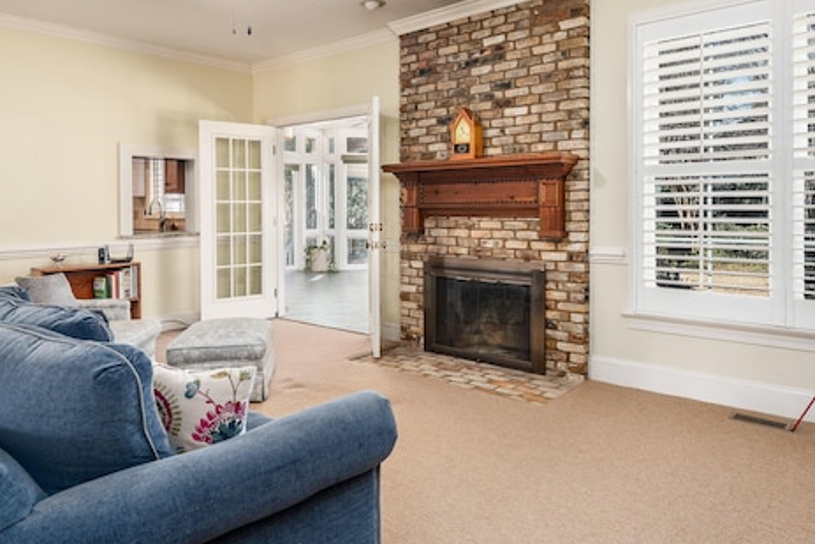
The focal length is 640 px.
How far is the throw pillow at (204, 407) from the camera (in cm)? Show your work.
Edges: (152, 387), (254, 387)
Actual size ≈ 26.3 cm
Size in the image = 254 − 152 = 102 px
Depth = focal length × actual size ÷ size in the image = 640 × 26.3 ÷ 102 = 165.0 cm
